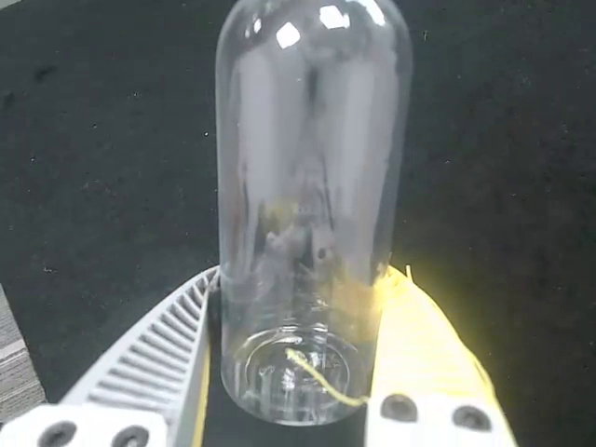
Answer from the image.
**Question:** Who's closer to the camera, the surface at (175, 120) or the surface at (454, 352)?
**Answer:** The surface at (454, 352) is in front.

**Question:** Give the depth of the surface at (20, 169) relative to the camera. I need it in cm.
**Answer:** Depth: 27.4 cm.

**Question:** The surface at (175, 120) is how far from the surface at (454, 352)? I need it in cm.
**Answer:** Looks like 22.8 cm.

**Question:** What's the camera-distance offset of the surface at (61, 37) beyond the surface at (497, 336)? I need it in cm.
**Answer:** 5.3 cm, approximately.

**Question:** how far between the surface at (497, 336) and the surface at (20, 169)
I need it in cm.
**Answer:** Estimated: 30.6 cm.

